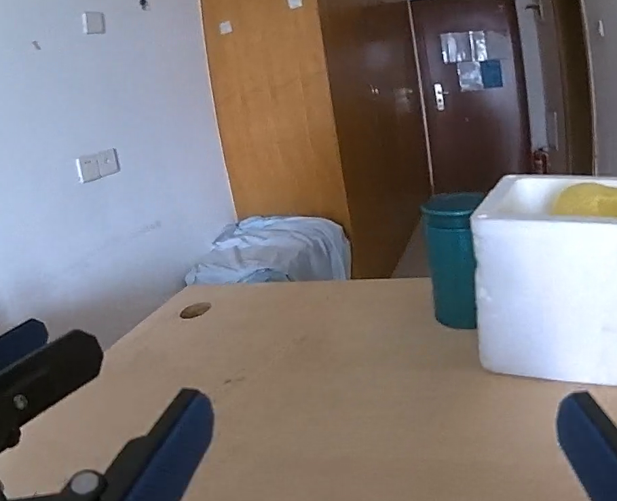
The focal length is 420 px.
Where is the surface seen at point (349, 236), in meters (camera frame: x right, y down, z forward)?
(0.182, -0.061, 1.832)

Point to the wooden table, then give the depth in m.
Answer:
(384,491), 0.269 m

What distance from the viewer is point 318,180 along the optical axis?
1.802m

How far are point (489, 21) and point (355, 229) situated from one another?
2843 millimetres

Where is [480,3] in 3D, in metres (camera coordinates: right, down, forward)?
(1.491, -2.368, 3.174)

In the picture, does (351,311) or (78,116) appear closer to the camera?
(351,311)

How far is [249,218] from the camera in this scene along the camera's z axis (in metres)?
2.006

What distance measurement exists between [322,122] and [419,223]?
1.802 meters

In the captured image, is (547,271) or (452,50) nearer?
(547,271)

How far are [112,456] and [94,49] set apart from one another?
1.366 meters

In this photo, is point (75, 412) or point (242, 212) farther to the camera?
point (242, 212)

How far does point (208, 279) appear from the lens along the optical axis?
5.186 ft

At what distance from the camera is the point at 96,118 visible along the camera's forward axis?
4.133 feet

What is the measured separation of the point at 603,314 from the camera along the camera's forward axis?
0.913 ft

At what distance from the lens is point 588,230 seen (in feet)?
0.869

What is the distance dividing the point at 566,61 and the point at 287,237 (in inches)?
86.75

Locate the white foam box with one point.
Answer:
(574,301)

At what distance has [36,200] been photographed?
3.474 feet

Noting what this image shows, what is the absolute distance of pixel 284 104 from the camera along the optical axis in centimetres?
173.3
